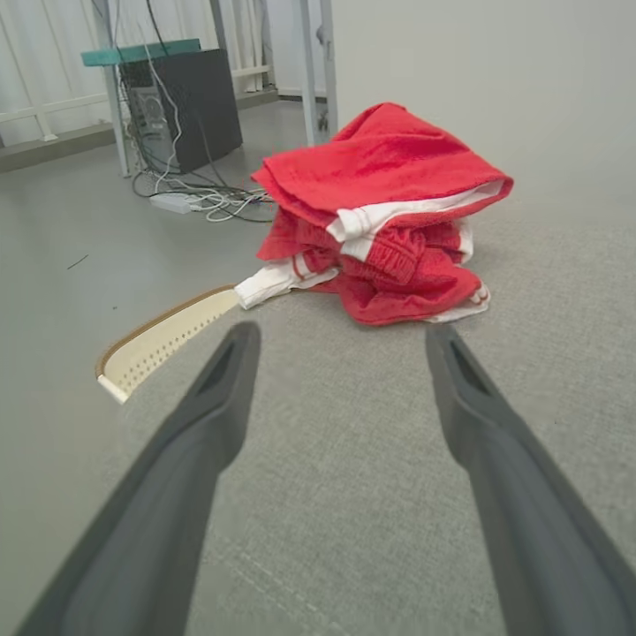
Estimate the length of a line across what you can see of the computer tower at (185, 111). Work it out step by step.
Real span ≈ 40.9 cm
Endpoints: (133, 121), (235, 103)
Span in pixels = √((235 − 133)² + (121 − 103)²) = 104 px
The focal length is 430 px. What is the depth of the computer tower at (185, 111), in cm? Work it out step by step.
Distance = focal length × real span / span in pixels = 430 × 40.9 / 104 = 169.1 cm
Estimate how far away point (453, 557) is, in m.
0.178
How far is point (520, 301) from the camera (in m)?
0.300
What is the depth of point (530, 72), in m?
0.694
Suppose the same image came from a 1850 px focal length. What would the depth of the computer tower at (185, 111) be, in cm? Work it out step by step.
Distance = focal length × real span / span in pixels = 1850 × 40.9 / 104 = 727.5 cm
